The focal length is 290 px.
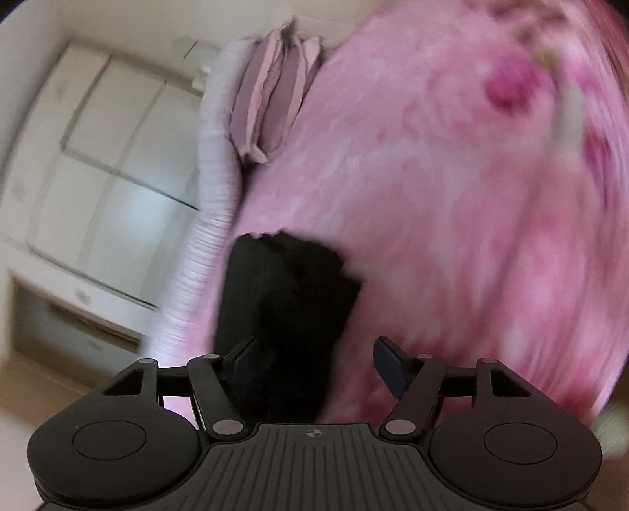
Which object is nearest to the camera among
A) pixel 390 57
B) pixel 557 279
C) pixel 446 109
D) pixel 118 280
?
pixel 557 279

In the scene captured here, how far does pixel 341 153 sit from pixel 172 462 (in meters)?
0.326

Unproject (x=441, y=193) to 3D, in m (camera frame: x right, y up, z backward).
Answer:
(0.072, 0.044, -0.152)

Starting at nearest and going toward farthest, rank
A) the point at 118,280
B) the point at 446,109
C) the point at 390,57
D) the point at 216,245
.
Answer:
the point at 446,109
the point at 390,57
the point at 216,245
the point at 118,280

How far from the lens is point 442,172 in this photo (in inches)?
6.15

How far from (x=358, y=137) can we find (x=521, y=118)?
0.196 meters

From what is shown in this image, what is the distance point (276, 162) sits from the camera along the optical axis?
597 millimetres

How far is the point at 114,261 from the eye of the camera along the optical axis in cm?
194.1

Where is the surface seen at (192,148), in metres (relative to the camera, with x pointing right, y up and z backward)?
(-0.889, 0.898, -1.884)

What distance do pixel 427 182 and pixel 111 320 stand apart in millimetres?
2601

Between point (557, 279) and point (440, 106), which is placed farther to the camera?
point (440, 106)

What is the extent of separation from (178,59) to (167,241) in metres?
1.354

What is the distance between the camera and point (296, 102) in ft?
2.197

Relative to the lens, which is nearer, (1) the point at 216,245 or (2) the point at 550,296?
(2) the point at 550,296

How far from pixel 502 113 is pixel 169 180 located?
7.245ft

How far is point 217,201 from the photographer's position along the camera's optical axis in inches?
29.90

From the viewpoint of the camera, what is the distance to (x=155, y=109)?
1.710 meters

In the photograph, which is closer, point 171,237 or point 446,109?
point 446,109

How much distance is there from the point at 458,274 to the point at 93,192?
246.7 cm

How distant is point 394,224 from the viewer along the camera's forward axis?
0.185 metres

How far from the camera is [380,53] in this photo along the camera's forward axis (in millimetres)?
326

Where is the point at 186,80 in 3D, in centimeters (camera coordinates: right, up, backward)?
(-94.3, 141.8, -170.1)

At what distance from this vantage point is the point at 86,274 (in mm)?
1873
